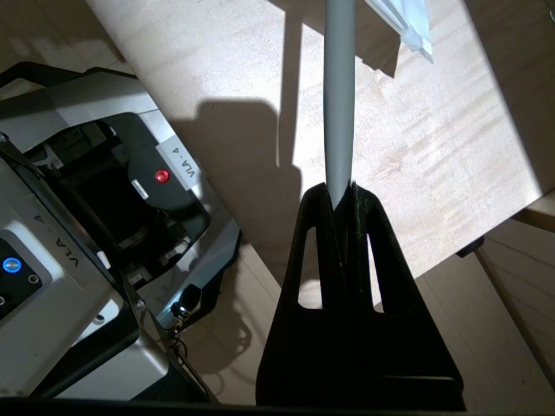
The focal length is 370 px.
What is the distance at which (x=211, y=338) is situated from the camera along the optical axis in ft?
3.651

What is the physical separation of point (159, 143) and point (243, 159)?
0.542 m

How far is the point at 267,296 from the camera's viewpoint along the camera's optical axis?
1.101 m

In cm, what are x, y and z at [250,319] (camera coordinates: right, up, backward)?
(-7.9, -33.0, -111.1)

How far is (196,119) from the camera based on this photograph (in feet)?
0.795

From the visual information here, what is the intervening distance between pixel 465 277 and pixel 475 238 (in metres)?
1.000

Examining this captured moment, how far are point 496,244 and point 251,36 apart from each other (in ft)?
3.240

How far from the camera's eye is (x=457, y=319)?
1171 mm

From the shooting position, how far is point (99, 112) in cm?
72.1

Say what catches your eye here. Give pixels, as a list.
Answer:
- toothbrush (339, 92)
- bag (407, 23)

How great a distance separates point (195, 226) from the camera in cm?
79.4

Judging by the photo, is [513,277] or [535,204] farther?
[513,277]

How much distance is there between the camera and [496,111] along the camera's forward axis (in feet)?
0.839

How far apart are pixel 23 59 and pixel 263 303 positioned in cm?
86.9

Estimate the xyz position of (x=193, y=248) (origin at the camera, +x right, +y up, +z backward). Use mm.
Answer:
(-173, -83, -794)

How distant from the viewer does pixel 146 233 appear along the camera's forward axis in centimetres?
83.2

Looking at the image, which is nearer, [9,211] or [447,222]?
[447,222]

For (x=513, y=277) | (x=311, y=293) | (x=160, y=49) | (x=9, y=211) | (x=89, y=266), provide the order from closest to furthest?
(x=160, y=49)
(x=311, y=293)
(x=9, y=211)
(x=89, y=266)
(x=513, y=277)
